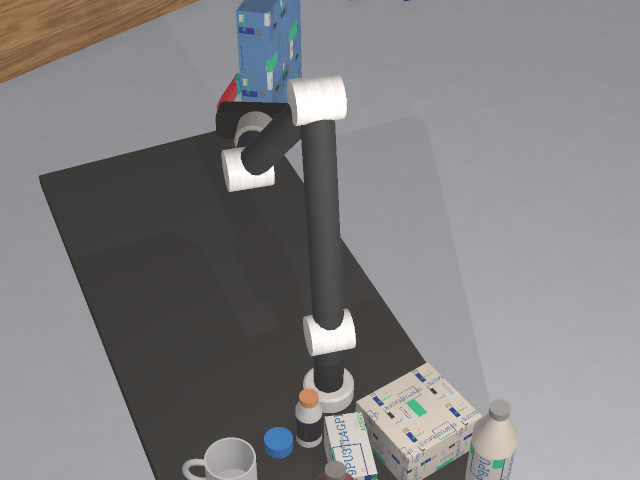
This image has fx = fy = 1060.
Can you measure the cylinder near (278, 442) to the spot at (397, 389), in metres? Approx. 0.21 m
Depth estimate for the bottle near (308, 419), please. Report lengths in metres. Approx. 1.66 m
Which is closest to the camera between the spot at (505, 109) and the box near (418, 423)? The box near (418, 423)
